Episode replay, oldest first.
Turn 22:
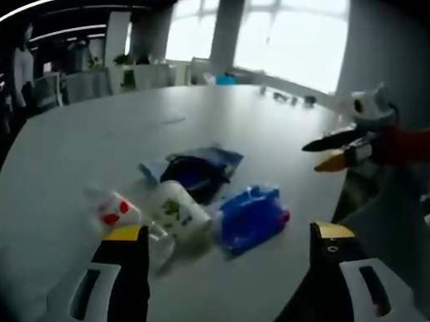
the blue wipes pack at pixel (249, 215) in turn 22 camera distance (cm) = 27.2
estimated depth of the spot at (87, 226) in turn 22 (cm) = 21.6
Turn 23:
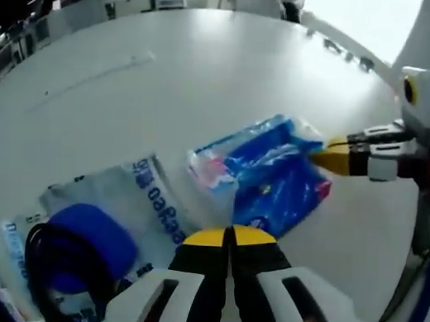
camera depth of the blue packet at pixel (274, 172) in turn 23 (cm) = 15.5
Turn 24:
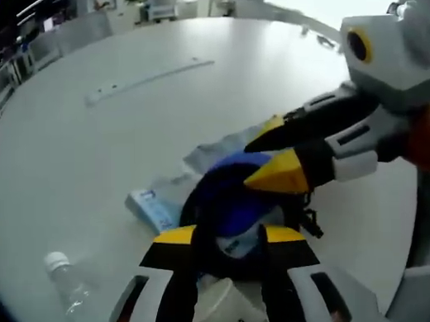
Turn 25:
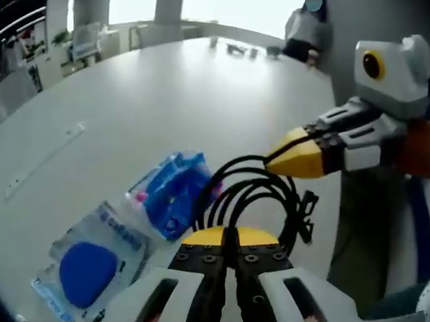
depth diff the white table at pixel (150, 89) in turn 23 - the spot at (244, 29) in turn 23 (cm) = -25.8
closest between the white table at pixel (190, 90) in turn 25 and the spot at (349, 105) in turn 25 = spot at (349, 105) in turn 25
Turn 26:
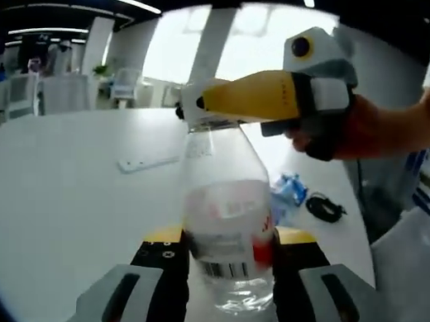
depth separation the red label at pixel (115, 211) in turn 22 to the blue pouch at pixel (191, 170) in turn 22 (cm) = 16.2
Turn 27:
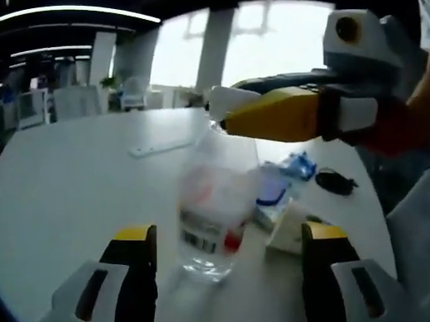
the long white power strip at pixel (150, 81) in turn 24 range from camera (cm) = 30.1
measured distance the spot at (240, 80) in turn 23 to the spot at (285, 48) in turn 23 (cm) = 33.4
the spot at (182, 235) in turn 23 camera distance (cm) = 11.7
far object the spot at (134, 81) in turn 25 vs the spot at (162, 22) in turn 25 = spot at (162, 22) in turn 25
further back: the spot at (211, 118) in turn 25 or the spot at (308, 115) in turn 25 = spot at (308, 115) in turn 25
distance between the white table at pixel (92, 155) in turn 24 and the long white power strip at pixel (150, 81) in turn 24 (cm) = 18.6
